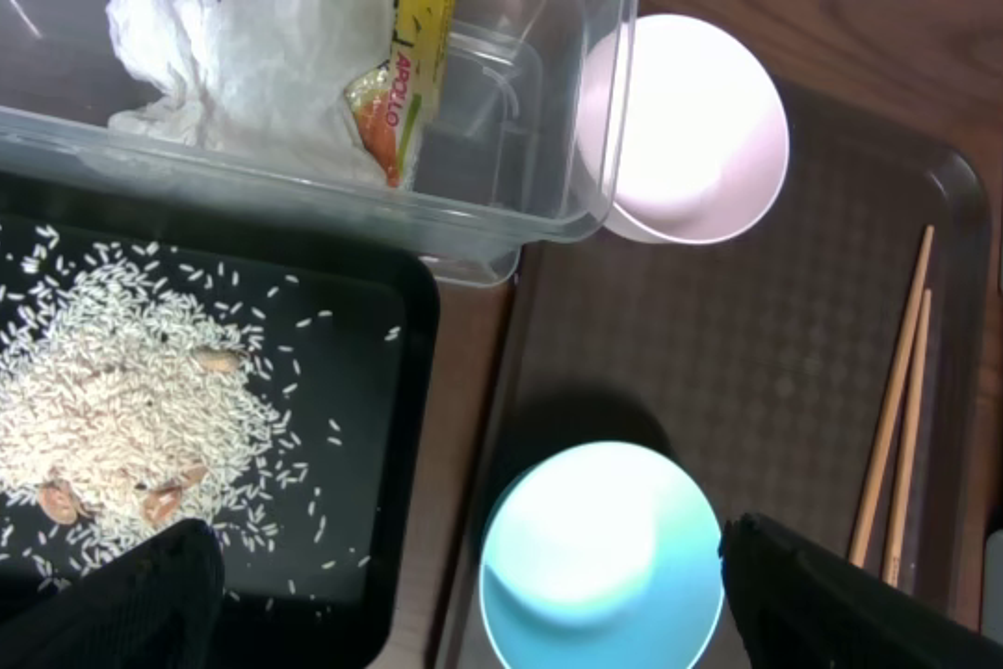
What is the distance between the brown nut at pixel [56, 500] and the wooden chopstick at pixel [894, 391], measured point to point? 18.3 in
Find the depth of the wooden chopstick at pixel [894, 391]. 14.7 in
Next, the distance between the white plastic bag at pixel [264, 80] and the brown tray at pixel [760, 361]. 12.0 in
